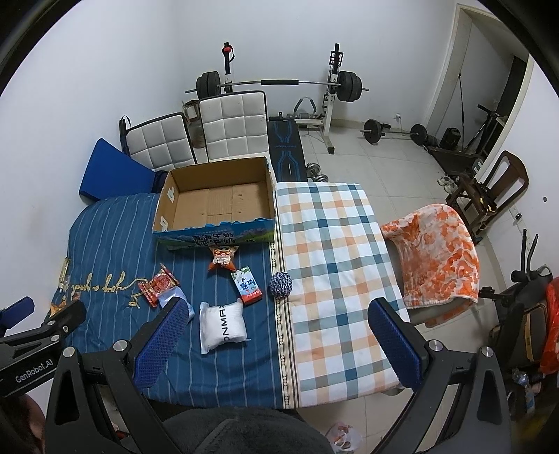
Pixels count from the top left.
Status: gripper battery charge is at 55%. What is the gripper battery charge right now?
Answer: The gripper battery charge is at 55%.
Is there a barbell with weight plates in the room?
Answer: Yes, there is a barbell loaded with dark weight plates.
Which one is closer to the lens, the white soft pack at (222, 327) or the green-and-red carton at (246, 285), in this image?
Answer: white soft pack
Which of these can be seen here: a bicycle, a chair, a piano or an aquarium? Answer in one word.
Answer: Chair
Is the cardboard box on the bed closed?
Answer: No, the cardboard box is open.
